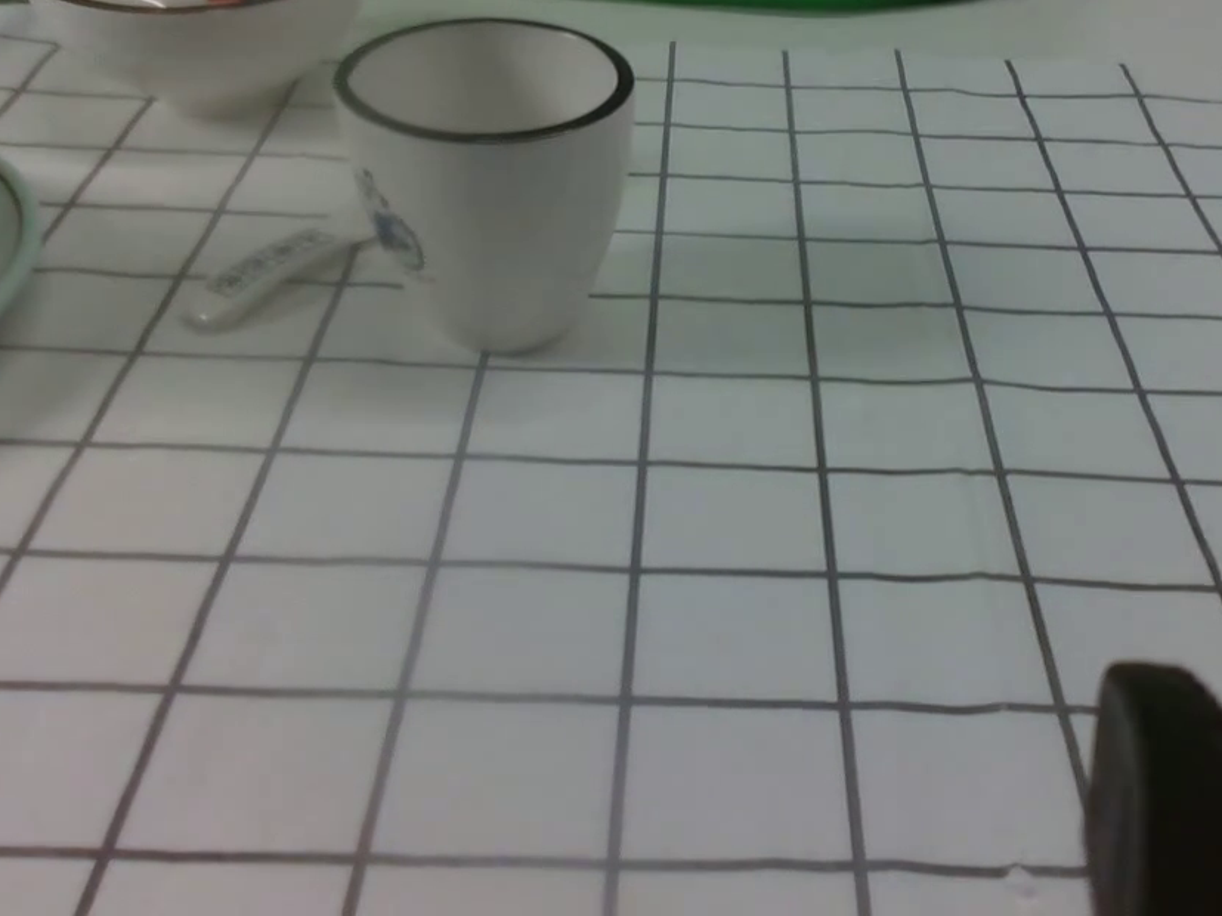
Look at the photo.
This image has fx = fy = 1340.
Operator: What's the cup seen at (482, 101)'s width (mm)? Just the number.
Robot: 69
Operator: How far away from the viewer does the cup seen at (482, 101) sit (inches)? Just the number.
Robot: 15.6
